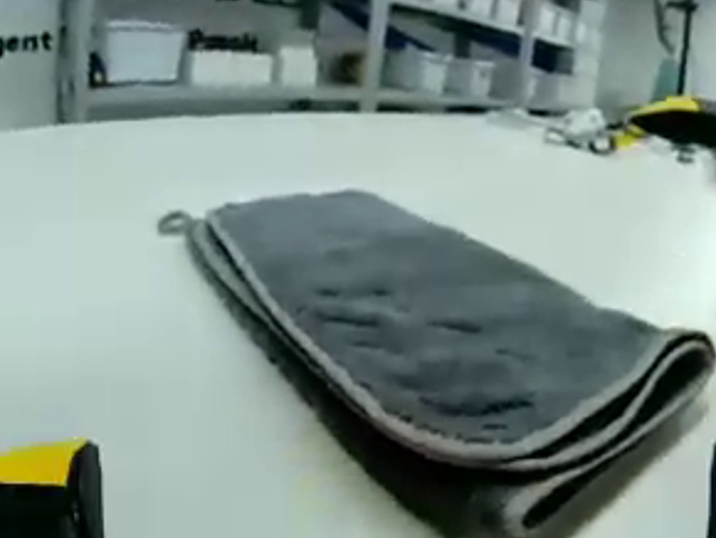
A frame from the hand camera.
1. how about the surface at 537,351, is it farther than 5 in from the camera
yes
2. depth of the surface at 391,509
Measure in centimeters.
18.2 cm
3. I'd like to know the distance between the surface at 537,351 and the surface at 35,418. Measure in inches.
9.3 in
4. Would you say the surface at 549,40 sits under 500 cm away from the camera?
yes
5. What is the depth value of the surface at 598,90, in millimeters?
5012 mm
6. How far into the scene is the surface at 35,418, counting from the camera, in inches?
7.7 in
